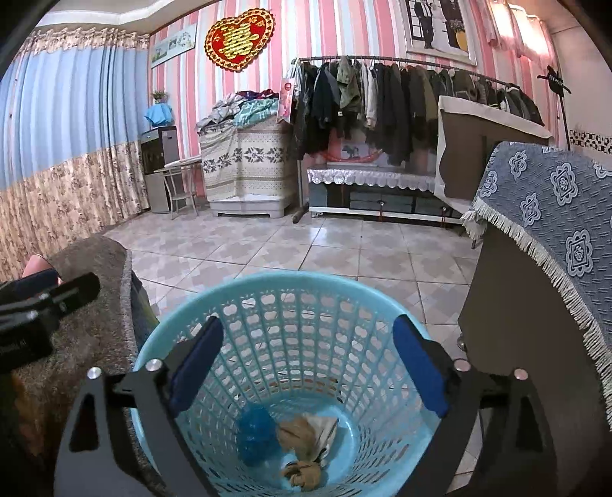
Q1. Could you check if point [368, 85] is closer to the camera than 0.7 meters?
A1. No.

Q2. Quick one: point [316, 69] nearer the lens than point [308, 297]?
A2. No.

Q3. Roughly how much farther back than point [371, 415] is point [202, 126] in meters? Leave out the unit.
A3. 1.43

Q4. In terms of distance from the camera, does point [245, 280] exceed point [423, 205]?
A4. No.

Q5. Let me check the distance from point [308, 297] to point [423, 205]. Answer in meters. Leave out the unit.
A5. 1.77

